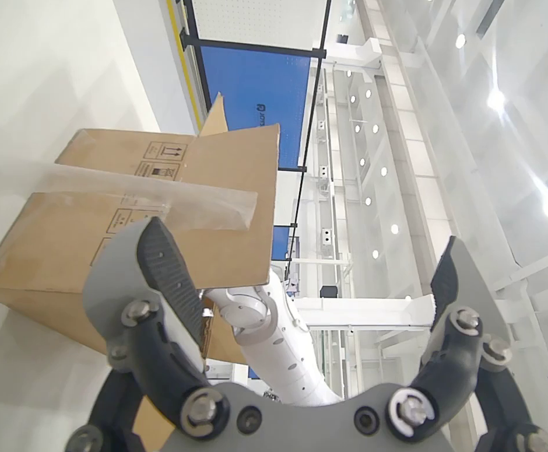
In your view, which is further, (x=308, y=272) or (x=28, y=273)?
(x=308, y=272)

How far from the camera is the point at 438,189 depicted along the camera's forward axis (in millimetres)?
4579

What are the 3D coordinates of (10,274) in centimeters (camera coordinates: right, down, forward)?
(-25.3, 4.6, 28.2)

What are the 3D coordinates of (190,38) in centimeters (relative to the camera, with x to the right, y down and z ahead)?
(-70.2, -156.9, 236.2)

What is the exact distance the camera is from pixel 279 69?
2503 millimetres

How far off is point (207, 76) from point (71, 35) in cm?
257.7

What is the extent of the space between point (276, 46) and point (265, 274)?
260.1cm

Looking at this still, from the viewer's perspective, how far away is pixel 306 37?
7.310 ft

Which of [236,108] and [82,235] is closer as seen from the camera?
[82,235]

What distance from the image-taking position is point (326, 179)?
6.811 meters

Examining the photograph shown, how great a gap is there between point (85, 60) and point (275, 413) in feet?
1.668

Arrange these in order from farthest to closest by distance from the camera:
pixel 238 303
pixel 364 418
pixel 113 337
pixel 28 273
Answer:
pixel 238 303
pixel 28 273
pixel 113 337
pixel 364 418

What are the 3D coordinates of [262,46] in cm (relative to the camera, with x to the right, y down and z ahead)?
(-10.3, -152.7, 234.7)

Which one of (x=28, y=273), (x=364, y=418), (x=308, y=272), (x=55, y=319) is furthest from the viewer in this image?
(x=308, y=272)

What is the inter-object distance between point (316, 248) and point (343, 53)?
433.2cm

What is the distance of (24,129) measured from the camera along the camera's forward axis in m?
0.319

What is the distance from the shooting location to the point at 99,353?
0.473 m

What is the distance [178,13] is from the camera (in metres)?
2.190

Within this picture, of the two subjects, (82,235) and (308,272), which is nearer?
(82,235)

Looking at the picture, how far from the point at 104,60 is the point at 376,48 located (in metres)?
6.931

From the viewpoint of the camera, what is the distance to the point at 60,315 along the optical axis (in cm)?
32.5

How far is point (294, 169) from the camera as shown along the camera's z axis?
11.862 ft

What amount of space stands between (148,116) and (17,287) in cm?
42.3
